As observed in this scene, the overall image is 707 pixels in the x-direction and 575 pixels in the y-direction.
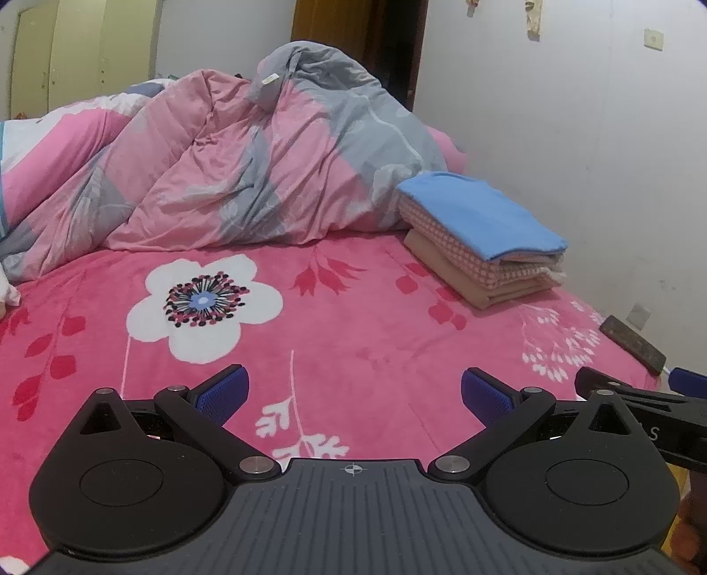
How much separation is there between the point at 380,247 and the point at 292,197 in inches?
7.98

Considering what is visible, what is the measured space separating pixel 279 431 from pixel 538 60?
1.630 meters

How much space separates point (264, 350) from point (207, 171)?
425mm

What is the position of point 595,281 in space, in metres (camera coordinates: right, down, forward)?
(0.940, -0.041, 1.063)

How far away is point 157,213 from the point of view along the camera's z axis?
55.6 cm

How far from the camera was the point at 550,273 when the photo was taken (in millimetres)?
532

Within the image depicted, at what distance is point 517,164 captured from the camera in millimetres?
1303

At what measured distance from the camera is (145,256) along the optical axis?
0.525 m

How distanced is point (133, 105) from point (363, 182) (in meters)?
0.584

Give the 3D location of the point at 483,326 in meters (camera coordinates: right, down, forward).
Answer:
(0.194, 0.053, 0.481)

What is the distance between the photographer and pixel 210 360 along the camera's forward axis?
0.362m

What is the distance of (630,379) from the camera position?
1.319 ft

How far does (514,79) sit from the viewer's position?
1.186m

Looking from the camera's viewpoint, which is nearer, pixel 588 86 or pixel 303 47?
pixel 303 47

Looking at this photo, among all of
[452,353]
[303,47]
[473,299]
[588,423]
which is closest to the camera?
[588,423]

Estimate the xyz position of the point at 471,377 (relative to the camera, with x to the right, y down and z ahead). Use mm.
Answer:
(48, 36, 131)

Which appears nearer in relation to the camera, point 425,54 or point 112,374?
point 112,374

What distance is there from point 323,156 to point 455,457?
2.128 ft

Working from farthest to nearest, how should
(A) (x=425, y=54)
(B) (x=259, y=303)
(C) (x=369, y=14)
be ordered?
(C) (x=369, y=14) → (A) (x=425, y=54) → (B) (x=259, y=303)

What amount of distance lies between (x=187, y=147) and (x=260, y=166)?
0.681ft

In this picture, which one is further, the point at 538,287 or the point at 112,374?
the point at 538,287

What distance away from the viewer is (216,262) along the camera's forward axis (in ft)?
1.779

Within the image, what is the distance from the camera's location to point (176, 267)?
513mm
